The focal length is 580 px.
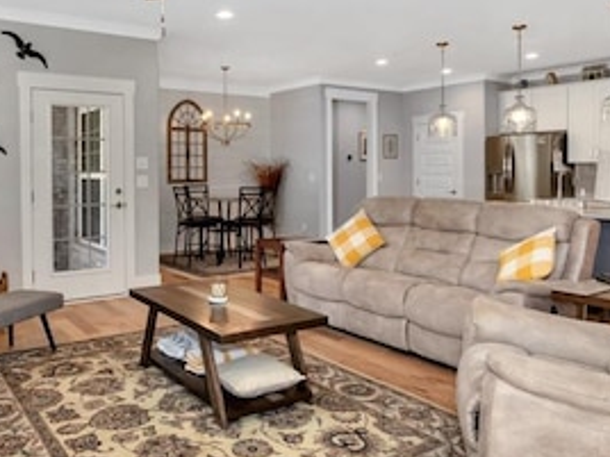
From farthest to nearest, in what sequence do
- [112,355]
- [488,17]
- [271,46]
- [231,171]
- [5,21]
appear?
1. [231,171]
2. [271,46]
3. [488,17]
4. [5,21]
5. [112,355]

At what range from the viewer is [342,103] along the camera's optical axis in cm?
975

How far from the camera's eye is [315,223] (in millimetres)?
8820

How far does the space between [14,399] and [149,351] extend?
80cm

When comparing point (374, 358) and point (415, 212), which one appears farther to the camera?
point (415, 212)

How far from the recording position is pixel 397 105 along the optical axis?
9527mm

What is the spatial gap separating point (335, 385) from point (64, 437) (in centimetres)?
145

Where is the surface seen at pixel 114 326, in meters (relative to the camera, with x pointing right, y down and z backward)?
(-1.48, 0.73, -4.33)

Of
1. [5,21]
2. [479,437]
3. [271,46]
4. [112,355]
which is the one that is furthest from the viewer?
[271,46]

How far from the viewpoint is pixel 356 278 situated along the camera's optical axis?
13.9ft

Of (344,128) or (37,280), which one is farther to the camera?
(344,128)

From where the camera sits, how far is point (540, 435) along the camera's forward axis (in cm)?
192

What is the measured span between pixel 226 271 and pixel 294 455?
14.5ft

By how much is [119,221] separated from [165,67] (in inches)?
121

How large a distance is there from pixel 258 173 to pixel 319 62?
265 centimetres

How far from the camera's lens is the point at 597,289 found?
3259 mm

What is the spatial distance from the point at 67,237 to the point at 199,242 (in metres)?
3.44

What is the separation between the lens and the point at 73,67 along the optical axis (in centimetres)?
477

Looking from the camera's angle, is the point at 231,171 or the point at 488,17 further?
the point at 231,171

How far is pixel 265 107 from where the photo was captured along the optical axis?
9.54m

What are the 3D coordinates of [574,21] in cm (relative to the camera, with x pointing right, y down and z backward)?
(240, -193, -556)

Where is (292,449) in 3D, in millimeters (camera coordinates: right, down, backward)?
(-85, 932, -2618)

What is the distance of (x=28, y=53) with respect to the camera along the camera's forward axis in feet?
14.7
